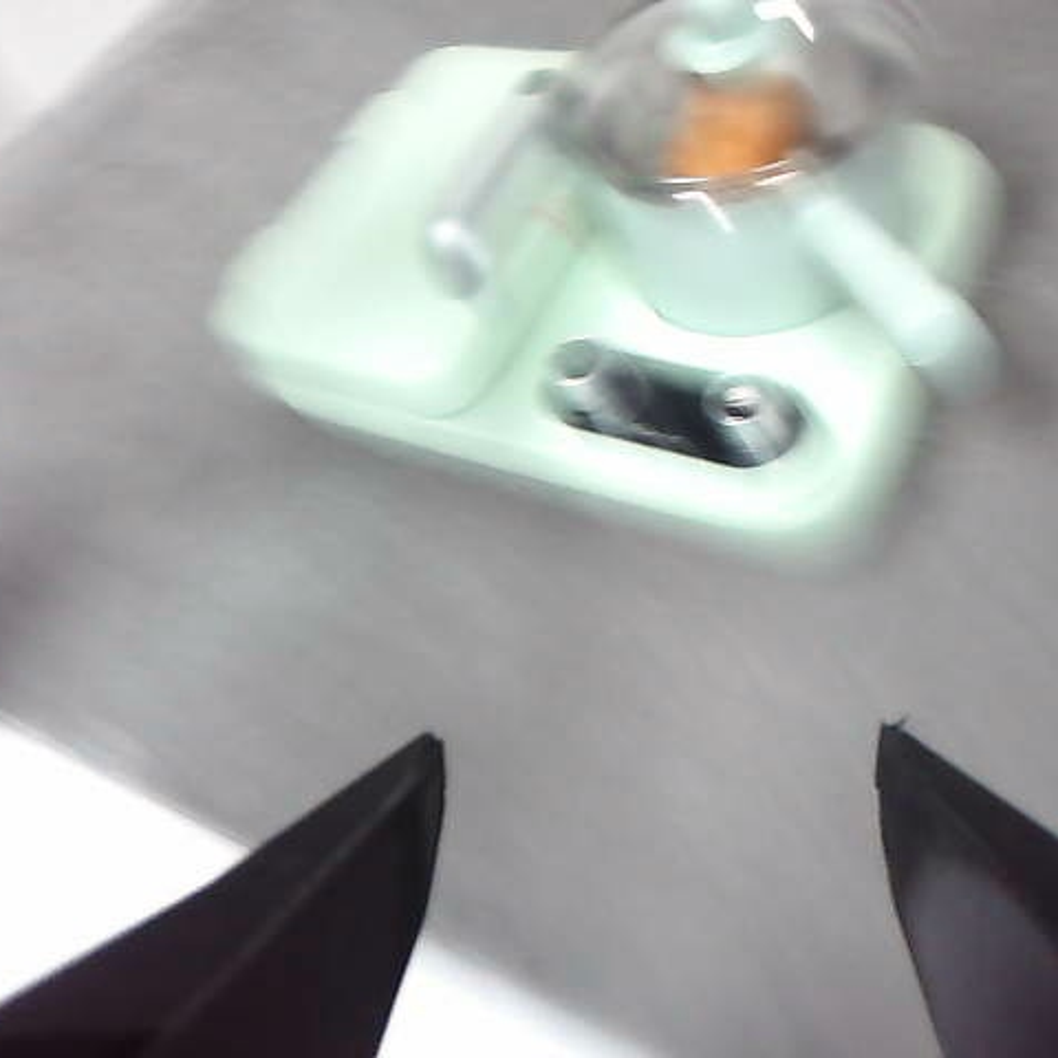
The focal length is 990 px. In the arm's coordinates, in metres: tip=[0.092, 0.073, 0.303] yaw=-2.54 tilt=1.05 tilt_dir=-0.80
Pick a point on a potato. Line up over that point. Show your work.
Potato: at (728, 128)
Spot straight below the gripper: below the picture
Offset right in the picture ≈ -0.006 m
Offset up in the picture ≈ 0.366 m
Picture right, in the arm's axes = (cos(yaw), sin(yaw)) = (cos(-2.54), sin(-2.54)) = (-0.824, -0.566)
Picture up, in the arm's axes = (-sin(yaw), cos(yaw)) = (0.566, -0.824)
Move = offset right · picture right + offset up · picture up = -0.006 · (-0.824, -0.566) + 0.366 · (0.566, -0.824) = (0.212, -0.298) m
New position = tip + move = (0.092, 0.073) + (0.212, -0.298) = (0.304, -0.225) m
Length of the move = √(0.212² + (-0.298)²) = 0.366 m
Lined up already (within 0.02 m)? 0.366 ≥ 0.02, so no
